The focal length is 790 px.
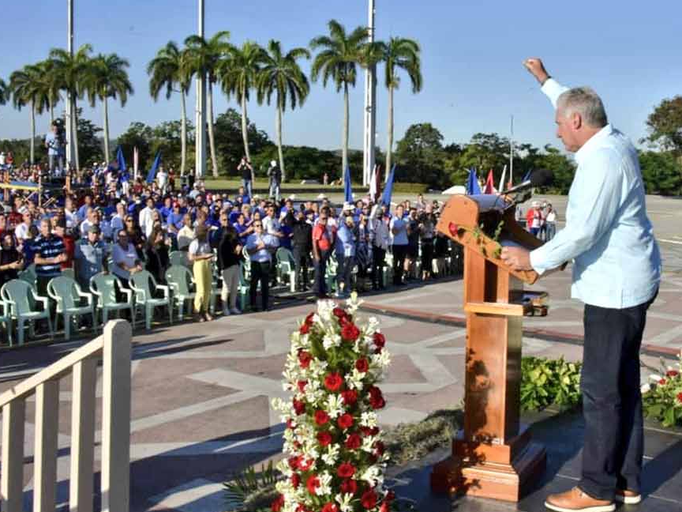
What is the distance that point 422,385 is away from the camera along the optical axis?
28.2 feet

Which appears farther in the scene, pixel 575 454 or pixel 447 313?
pixel 447 313

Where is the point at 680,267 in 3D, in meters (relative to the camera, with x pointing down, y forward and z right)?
(0.33, 22.37, 9.68)

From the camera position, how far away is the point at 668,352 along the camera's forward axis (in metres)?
10.6

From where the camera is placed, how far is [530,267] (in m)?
3.92

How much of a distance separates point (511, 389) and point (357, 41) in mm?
45479

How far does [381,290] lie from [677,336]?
6.58 m

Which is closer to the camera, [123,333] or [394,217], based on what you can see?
[123,333]

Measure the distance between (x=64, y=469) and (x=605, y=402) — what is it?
12.8ft

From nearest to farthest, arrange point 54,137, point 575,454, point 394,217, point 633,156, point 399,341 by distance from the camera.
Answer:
1. point 633,156
2. point 575,454
3. point 399,341
4. point 394,217
5. point 54,137

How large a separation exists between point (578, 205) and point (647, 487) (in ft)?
6.34

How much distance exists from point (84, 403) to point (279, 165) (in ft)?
174

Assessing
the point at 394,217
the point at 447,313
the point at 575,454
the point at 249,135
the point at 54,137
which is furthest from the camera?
the point at 249,135

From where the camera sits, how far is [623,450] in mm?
4354

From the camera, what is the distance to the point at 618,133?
4.05 m

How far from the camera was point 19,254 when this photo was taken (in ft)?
37.2

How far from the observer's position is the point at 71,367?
3.28 metres

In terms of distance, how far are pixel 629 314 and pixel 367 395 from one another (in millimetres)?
1408

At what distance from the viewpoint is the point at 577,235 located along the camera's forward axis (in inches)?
150

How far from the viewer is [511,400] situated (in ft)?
14.8

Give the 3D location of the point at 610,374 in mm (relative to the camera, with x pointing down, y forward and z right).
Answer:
(617, 4079, 1400)

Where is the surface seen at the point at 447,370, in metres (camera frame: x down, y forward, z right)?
(1.36, 9.37, 1.27)
